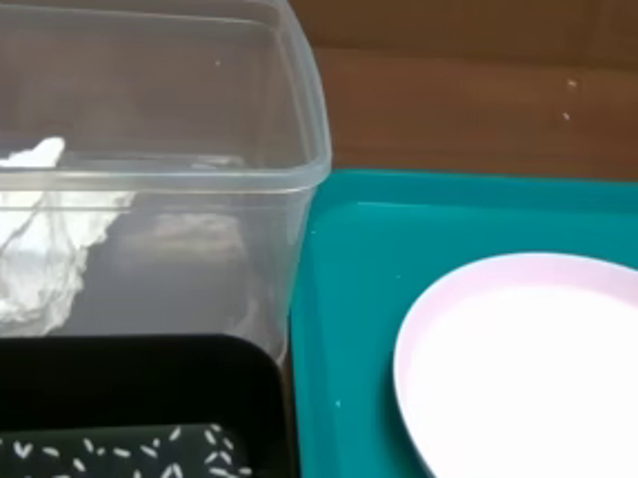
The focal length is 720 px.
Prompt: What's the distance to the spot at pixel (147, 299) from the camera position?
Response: 277 millimetres

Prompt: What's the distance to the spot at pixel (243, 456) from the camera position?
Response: 275 millimetres

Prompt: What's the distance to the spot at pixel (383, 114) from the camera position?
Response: 524 millimetres

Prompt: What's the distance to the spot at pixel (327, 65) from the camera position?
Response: 579 millimetres

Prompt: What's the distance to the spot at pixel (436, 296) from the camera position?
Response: 331 millimetres

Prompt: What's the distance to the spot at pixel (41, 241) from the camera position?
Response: 256 millimetres

